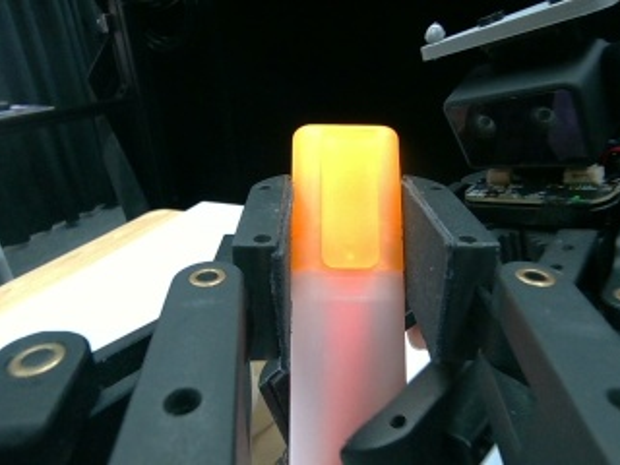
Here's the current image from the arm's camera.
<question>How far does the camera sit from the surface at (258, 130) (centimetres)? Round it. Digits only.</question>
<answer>118</answer>
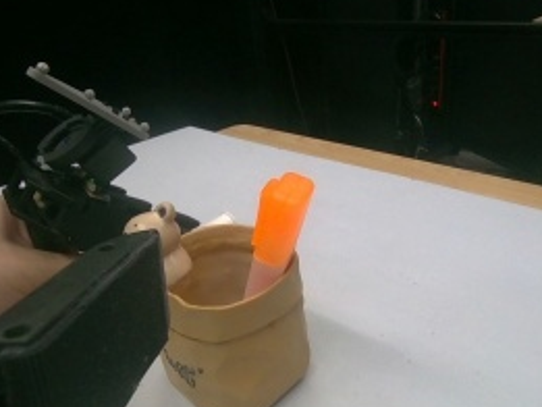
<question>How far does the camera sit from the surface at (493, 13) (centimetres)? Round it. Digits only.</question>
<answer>178</answer>
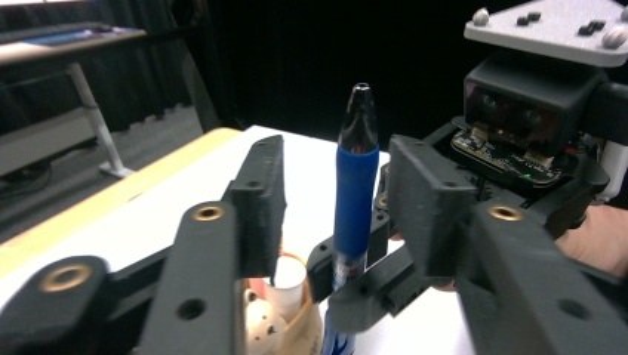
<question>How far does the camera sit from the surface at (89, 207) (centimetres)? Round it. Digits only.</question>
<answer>45</answer>
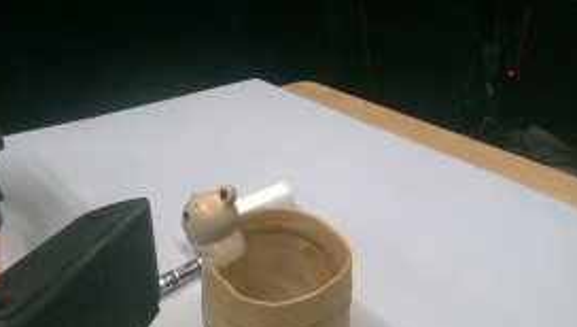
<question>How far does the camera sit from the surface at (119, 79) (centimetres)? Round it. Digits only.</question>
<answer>115</answer>
